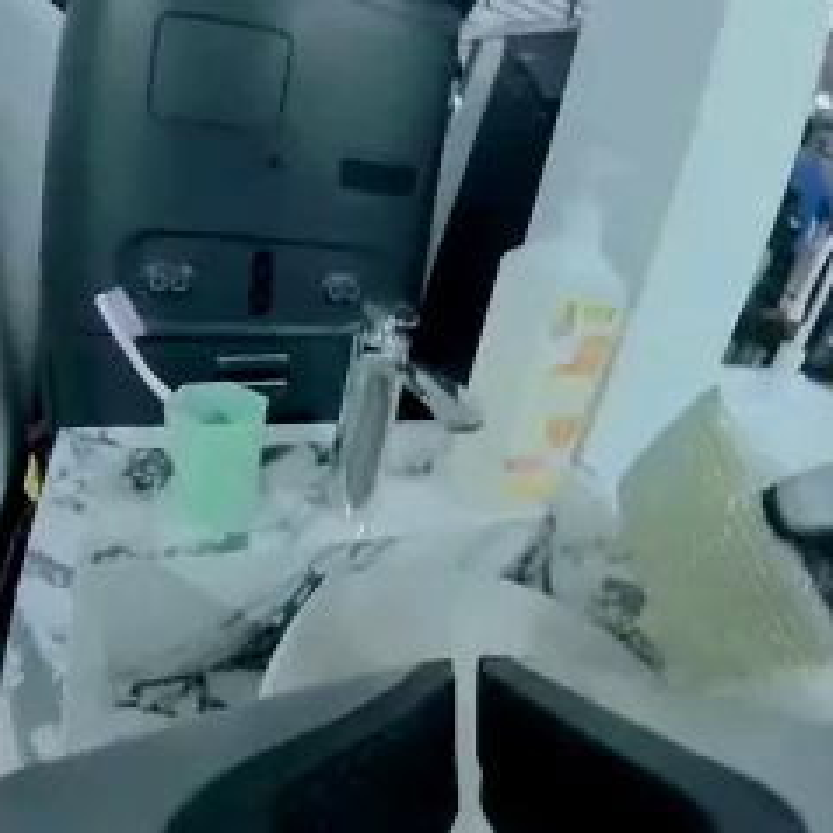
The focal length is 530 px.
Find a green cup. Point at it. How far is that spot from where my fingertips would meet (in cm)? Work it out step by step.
Where the fingertips would meet: pixel (484, 656), depth ≈ 11.0 cm
Green cup: pixel (215, 421), depth ≈ 35.3 cm
Ahead = object depth - fingertip depth = 35.3 - 11.0 = 24.3 cm
Right of the fingertips ≈ -17.1 cm
Down from the fingertips ≈ -4.7 cm
Straight-line distance = √(ahead² + right² + down²) = √(24.3² + (-17.1)² + (-4.7)²) = 30.1 cm
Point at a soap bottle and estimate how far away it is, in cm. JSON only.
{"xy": [558, 299], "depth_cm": 38.9}
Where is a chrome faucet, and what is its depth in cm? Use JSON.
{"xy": [386, 365], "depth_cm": 37.0}
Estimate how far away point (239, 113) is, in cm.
56.2
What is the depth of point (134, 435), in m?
0.377
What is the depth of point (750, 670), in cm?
19.3
